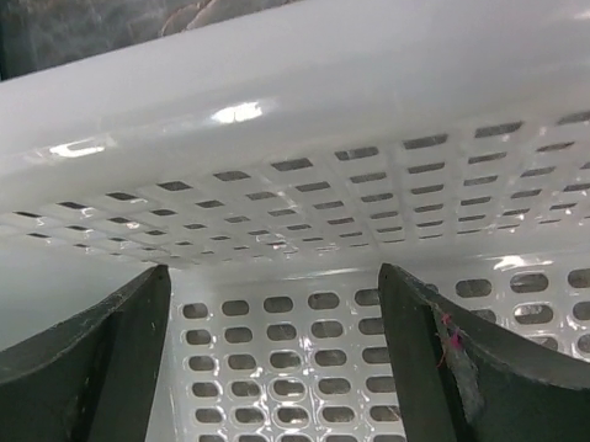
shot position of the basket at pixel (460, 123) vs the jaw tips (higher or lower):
higher
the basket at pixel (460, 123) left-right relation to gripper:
right
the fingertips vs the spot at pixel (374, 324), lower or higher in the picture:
higher
